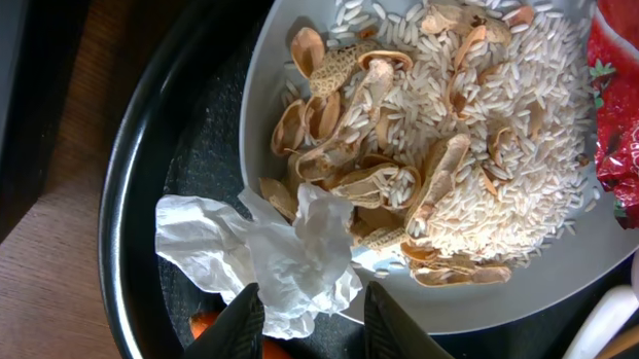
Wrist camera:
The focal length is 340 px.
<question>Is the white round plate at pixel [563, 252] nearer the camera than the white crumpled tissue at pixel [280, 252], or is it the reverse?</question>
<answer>the white crumpled tissue</answer>
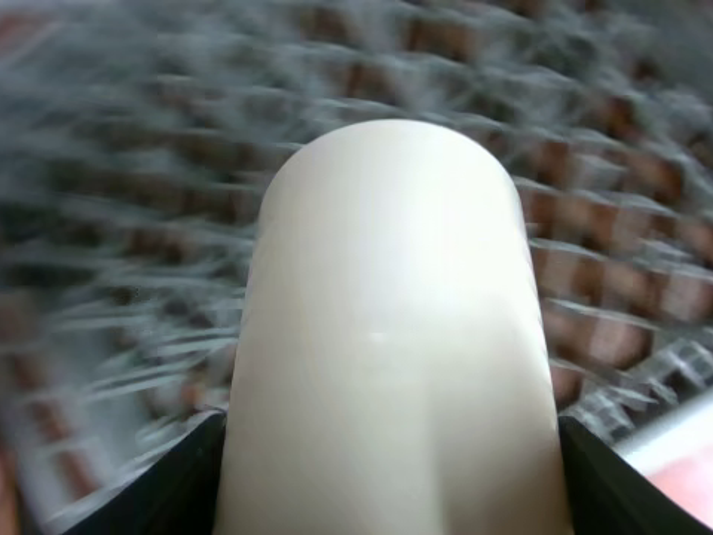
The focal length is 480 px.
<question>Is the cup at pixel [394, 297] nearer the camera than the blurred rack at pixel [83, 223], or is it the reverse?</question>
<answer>the cup</answer>
